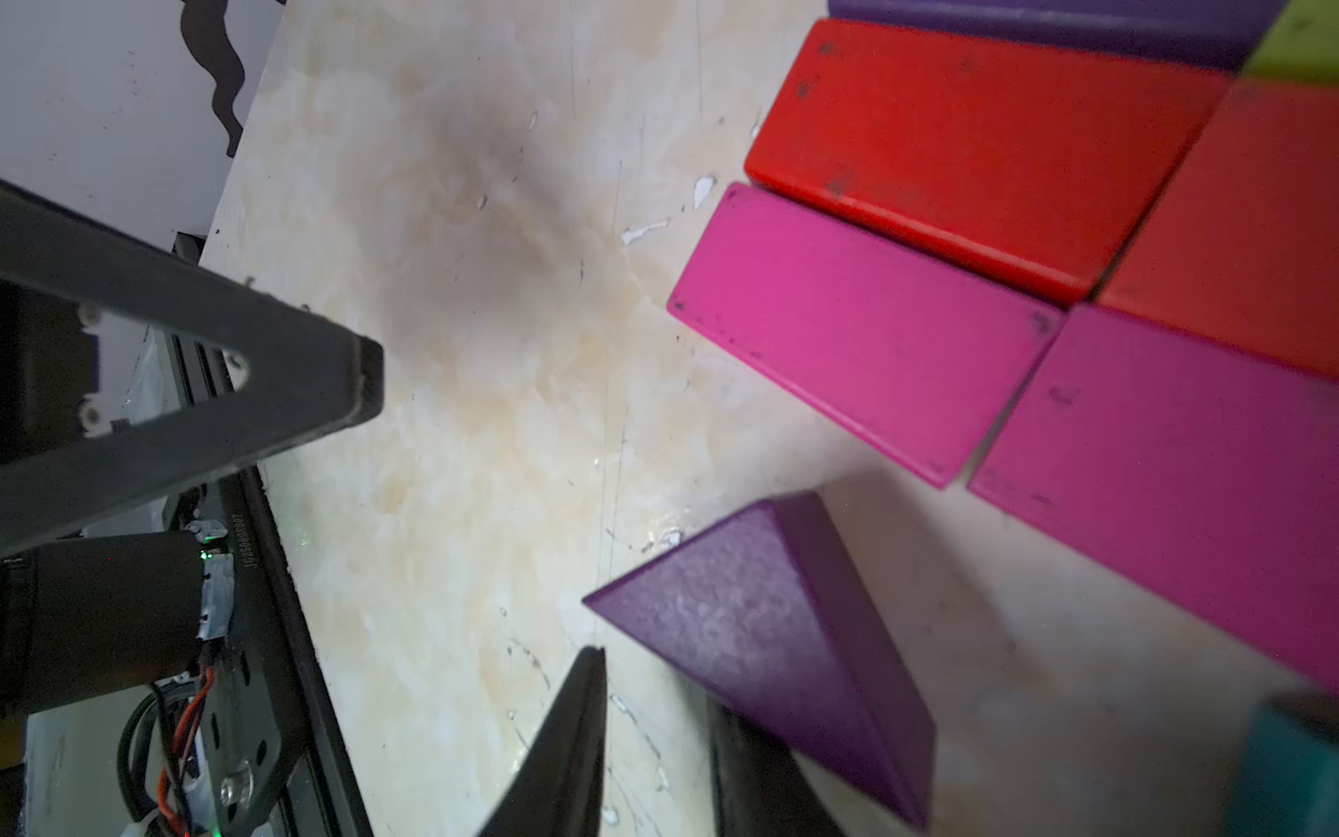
the red block at pixel column 1001, row 152 length:
0.060 m.
longest extent of the pink wooden block at pixel column 904, row 347:
0.060 m.
